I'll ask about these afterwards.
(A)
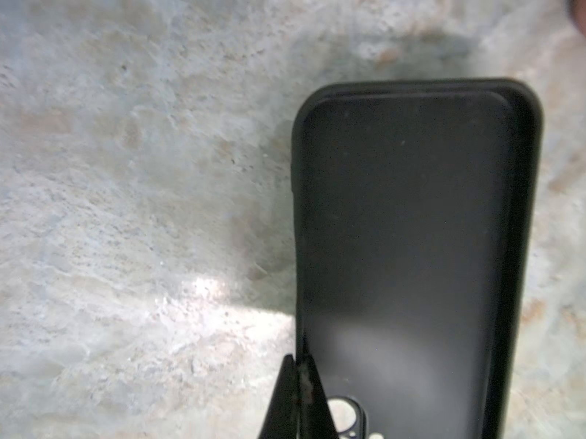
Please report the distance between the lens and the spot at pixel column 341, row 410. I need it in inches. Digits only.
4.5
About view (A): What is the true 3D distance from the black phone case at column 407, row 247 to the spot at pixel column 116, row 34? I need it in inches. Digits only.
4.9
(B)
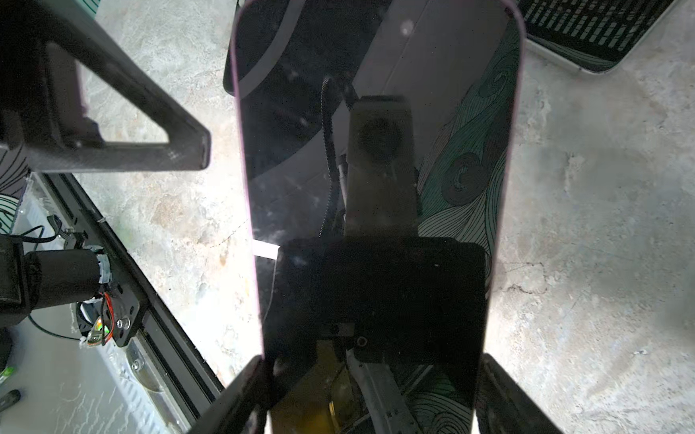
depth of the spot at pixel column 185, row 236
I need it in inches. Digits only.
12.9
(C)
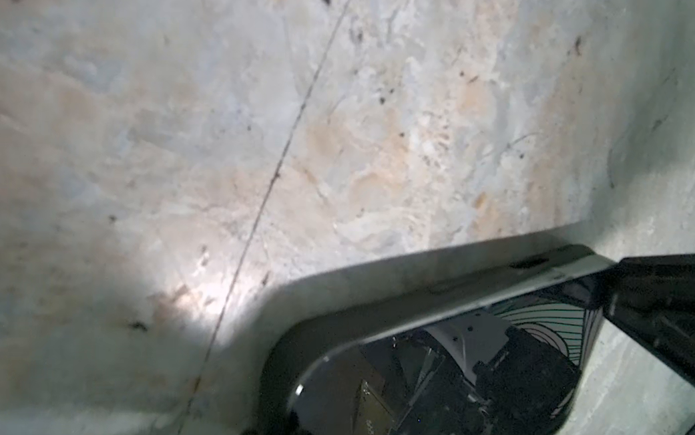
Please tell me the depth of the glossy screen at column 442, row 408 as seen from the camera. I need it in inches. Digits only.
5.2
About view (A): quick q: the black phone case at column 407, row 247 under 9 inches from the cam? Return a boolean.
True
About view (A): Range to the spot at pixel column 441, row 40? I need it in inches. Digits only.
3.4
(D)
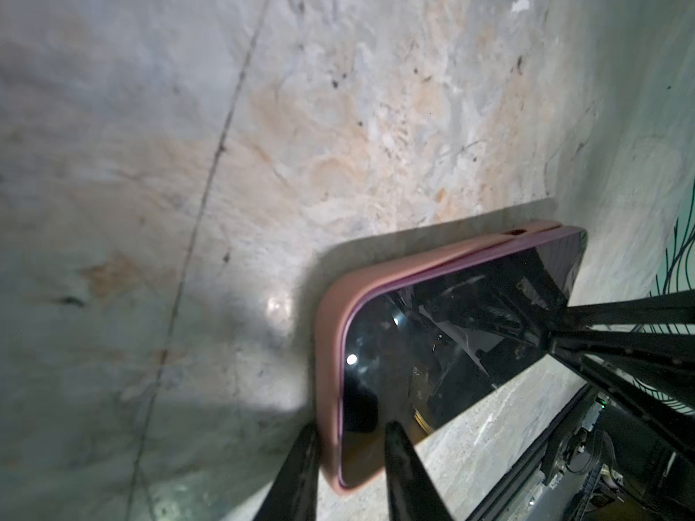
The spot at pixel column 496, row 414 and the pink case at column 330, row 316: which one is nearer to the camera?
pink case at column 330, row 316
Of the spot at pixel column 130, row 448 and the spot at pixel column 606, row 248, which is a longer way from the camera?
spot at pixel column 606, row 248
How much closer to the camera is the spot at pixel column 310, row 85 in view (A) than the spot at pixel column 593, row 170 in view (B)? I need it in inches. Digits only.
2.4
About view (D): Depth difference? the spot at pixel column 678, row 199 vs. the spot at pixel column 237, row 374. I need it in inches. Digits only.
12.6
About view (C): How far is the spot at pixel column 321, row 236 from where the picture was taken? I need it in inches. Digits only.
4.0
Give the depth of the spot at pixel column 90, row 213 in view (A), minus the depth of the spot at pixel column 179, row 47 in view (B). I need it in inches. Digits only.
-9.8
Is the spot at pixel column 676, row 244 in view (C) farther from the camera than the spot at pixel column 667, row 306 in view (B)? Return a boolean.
True
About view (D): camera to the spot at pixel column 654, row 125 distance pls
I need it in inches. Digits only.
9.2
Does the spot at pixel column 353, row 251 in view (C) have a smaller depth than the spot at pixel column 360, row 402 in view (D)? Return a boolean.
False
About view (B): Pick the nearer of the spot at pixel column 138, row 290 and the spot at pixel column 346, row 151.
spot at pixel column 346, row 151
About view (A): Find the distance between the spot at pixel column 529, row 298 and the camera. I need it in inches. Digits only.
4.5
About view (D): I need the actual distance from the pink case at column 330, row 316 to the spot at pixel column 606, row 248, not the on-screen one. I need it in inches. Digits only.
11.2
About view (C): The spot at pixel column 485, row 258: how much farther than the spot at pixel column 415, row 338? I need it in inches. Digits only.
1.4
